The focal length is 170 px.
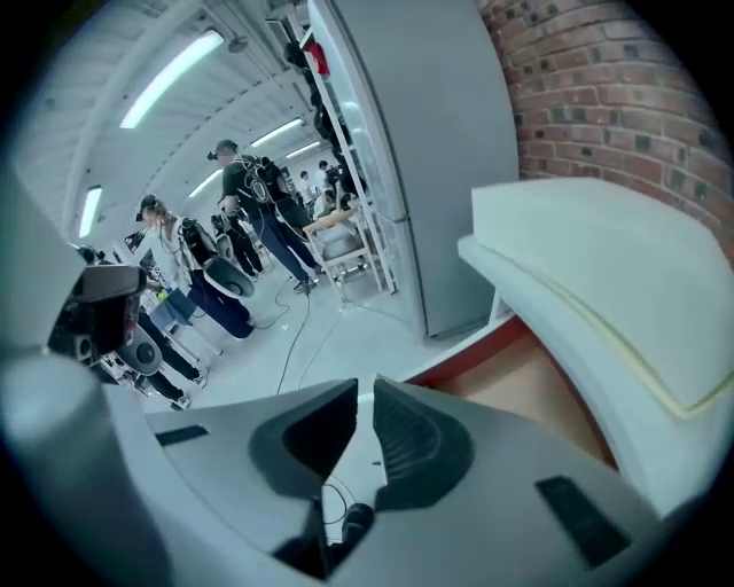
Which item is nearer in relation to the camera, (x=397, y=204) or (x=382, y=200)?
(x=397, y=204)

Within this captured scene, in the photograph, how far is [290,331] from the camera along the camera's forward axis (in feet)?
4.69

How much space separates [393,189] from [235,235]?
2.99 m

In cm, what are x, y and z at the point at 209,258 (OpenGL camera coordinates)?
(-135.8, 30.6, -114.1)

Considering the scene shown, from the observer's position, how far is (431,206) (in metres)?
0.51

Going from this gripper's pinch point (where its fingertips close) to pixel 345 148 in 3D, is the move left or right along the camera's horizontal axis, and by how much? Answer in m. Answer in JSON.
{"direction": "left", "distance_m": 0.119}

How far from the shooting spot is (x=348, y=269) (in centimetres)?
193.5

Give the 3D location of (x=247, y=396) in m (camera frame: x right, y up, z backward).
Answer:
(-0.905, -0.756, -1.014)

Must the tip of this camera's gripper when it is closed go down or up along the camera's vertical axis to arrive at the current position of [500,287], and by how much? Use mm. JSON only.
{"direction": "up", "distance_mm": 60}

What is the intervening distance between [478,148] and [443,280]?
1.678 feet

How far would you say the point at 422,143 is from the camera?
394 mm

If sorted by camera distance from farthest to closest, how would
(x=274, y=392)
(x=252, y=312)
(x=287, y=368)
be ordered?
(x=252, y=312), (x=287, y=368), (x=274, y=392)

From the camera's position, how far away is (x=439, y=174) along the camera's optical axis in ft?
1.48

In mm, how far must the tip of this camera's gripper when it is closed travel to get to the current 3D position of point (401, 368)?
886

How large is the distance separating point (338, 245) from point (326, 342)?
789 mm

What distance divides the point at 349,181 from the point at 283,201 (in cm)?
83.7

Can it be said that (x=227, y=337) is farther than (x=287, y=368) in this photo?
Yes

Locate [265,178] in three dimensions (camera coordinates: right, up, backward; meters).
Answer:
(-0.892, 1.002, -1.189)

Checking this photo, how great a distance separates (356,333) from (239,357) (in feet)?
3.92

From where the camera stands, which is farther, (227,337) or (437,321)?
(227,337)

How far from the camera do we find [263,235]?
140.9 centimetres

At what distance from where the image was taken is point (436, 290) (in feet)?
2.39

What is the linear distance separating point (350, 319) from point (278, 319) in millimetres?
850

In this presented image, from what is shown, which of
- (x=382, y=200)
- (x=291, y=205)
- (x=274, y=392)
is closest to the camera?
(x=382, y=200)

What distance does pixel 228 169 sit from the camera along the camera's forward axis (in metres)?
0.96

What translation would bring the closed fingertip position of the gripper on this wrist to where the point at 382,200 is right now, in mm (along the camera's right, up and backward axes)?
(54, 387, -458)

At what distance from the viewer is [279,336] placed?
1.43 meters
